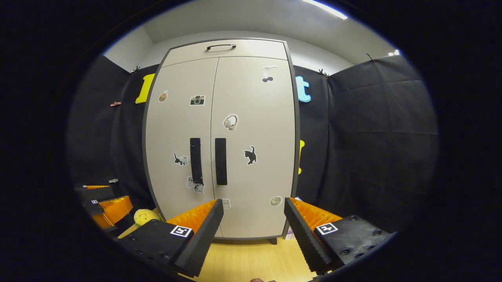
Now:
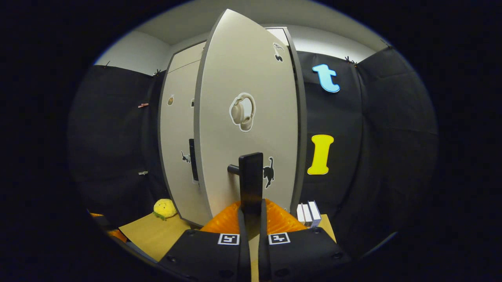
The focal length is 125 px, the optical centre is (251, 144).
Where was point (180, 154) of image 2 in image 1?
[172, 156]
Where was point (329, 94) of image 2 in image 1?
[301, 103]
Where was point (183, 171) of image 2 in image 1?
[174, 175]
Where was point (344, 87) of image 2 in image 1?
[314, 97]
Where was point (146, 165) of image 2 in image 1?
[116, 172]
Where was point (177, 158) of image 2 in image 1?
[167, 160]
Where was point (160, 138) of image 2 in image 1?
[146, 138]
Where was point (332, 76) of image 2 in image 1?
[305, 88]
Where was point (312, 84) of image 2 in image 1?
hidden
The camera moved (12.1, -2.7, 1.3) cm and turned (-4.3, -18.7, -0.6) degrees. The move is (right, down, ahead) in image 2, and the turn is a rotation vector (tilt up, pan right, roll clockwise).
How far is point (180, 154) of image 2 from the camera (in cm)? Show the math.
Match in image 1: (172, 156)
Lens distortion: too large to triangulate
Estimated depth ≈ 38.6 cm
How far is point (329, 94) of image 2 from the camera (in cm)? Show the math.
Match in image 1: (301, 103)
Lens distortion: too large to triangulate
Estimated depth ≈ 65.7 cm
